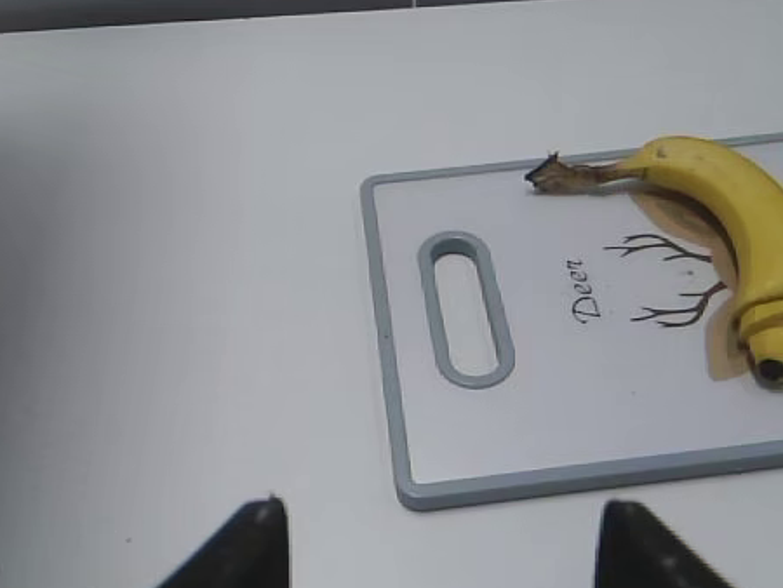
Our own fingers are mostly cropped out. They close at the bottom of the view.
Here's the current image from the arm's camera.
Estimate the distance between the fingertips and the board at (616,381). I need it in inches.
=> The Euclidean distance from the gripper fingertips to the board at (616,381) is 12 inches.
